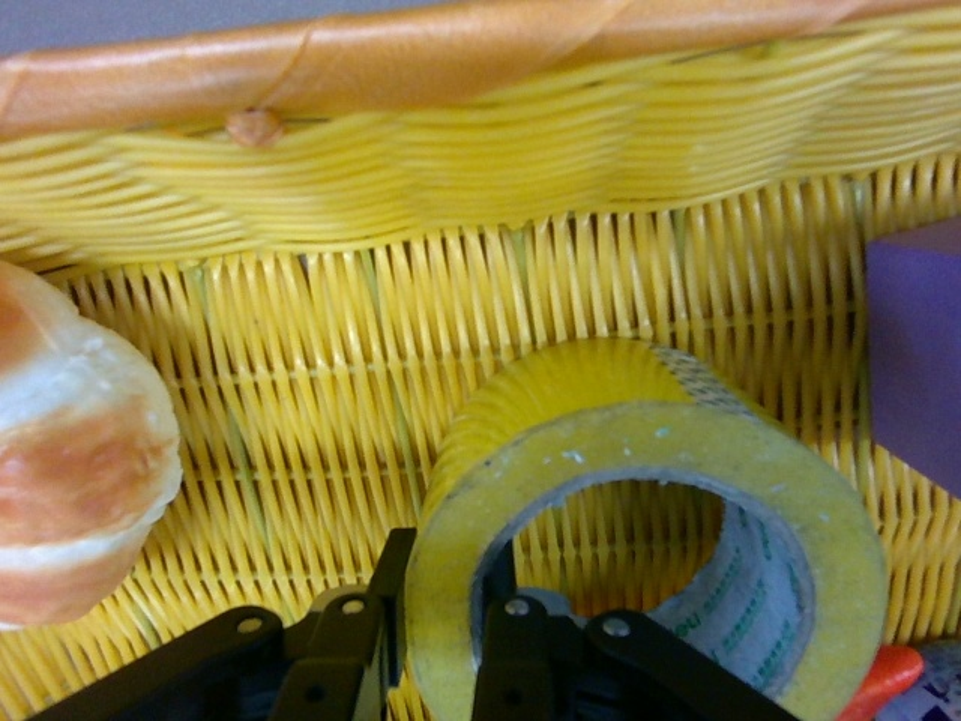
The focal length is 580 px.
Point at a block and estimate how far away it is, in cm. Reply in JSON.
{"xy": [916, 263], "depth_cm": 13.6}
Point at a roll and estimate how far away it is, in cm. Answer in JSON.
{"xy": [87, 424], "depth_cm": 12.7}
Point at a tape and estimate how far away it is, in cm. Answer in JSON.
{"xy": [786, 604], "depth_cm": 13.2}
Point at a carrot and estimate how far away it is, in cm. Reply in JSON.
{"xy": [898, 664], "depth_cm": 17.6}
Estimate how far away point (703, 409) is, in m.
0.108
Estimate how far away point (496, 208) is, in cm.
14.1
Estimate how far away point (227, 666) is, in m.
0.100
